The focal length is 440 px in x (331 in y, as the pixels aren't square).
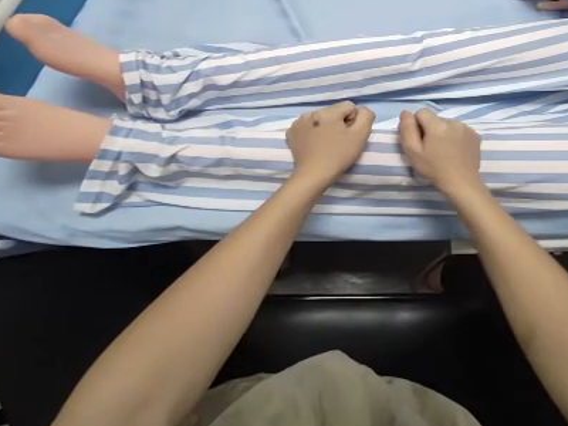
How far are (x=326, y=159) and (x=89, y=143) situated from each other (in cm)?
24.7

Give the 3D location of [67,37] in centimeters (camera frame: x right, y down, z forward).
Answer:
(-22.1, -23.5, 48.1)

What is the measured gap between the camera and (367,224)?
21.53 inches

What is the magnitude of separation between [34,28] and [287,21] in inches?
12.01

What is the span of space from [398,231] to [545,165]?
201 mm

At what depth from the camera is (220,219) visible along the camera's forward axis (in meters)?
0.568

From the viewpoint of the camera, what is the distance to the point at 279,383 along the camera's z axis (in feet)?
1.711

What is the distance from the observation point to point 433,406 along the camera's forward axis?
20.01 inches

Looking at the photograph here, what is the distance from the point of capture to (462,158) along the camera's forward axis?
406mm

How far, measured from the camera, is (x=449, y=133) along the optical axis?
0.399 meters

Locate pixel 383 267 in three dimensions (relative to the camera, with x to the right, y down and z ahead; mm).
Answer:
(232, 162, 1090)

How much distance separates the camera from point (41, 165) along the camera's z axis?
600 millimetres

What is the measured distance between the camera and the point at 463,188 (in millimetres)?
403

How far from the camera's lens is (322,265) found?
117.7 cm

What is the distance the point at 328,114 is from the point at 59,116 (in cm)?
25.6

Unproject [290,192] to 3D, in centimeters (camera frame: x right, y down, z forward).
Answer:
(0.8, -2.3, 40.8)
